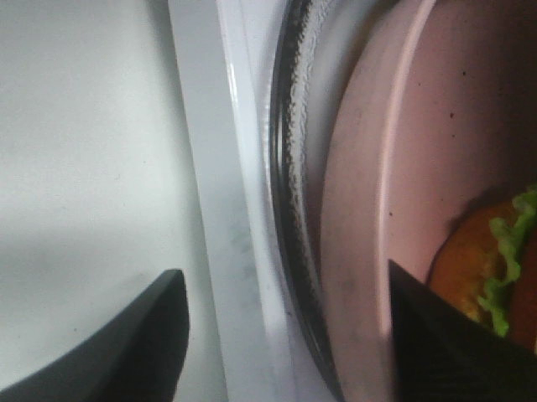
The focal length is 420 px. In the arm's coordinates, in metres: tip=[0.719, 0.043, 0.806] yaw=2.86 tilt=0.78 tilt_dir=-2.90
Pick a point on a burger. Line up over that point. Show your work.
Burger: pixel (495, 268)
Spot straight below the gripper: (191, 292)
Offset right in the image: about 0.072 m
Offset up in the image: about 0.011 m
Image right, in the arm's axes = (cos(yaw), sin(yaw)) = (cos(2.86), sin(2.86)) = (-0.961, 0.278)
Image up, in the arm's axes = (-sin(yaw), cos(yaw)) = (-0.278, -0.961)
Move = offset right * image right + offset up * image up = 0.072 * (-0.961, 0.278) + 0.011 * (-0.278, -0.961) = (-0.072, 0.009) m
Target = tip + move = (0.719, 0.043) + (-0.072, 0.009) = (0.647, 0.052) m
Distance to move = sqrt((-0.072)^2 + 0.009^2) = 0.073 m
Lined up already (within 0.02 m)? 0.073 >= 0.02, so no
